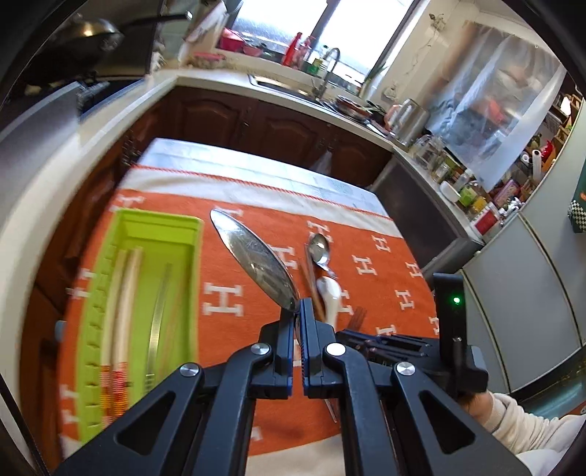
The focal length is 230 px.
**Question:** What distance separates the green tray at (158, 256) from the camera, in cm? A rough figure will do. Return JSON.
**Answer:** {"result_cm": 26}

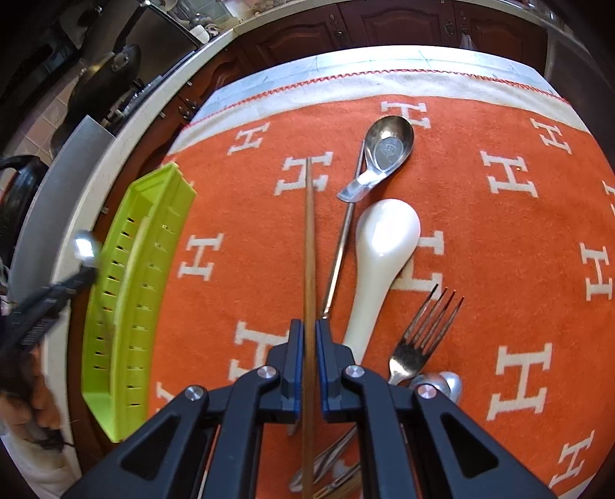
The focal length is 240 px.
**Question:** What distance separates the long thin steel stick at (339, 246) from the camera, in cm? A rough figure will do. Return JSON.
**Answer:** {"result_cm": 15}

